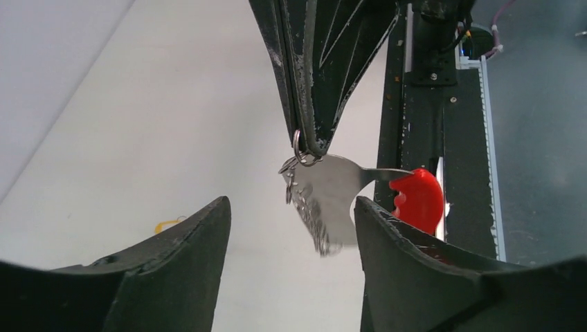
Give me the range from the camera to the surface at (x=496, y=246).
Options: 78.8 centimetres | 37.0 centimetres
37.0 centimetres

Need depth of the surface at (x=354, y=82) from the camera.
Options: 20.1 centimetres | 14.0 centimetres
14.0 centimetres

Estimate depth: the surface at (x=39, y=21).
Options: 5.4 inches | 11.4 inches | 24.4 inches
24.4 inches

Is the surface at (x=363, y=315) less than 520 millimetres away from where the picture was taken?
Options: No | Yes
Yes

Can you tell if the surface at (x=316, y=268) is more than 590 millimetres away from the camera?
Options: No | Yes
No

